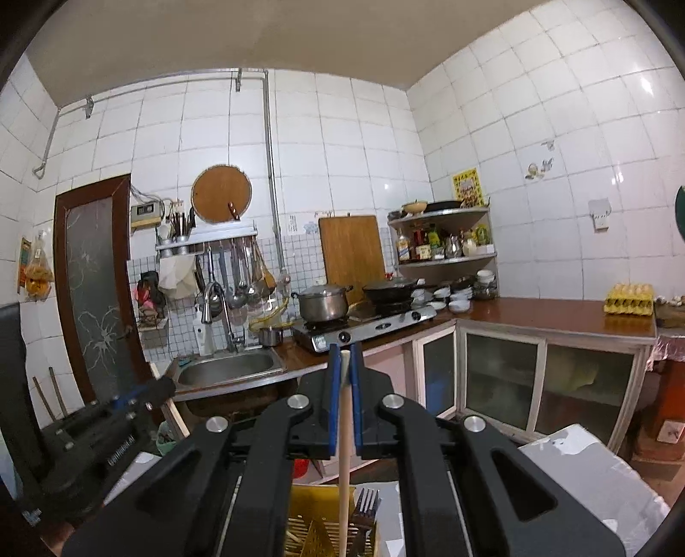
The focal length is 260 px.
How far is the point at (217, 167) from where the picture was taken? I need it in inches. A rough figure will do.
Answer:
Close to 53 inches.
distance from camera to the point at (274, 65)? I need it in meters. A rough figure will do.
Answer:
Depth: 1.45 meters.
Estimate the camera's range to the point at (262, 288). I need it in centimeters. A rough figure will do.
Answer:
The depth is 143 centimeters.
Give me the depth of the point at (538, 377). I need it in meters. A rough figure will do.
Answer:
Around 0.91 meters.
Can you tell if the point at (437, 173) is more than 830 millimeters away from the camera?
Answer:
yes
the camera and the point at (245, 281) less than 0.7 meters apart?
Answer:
no
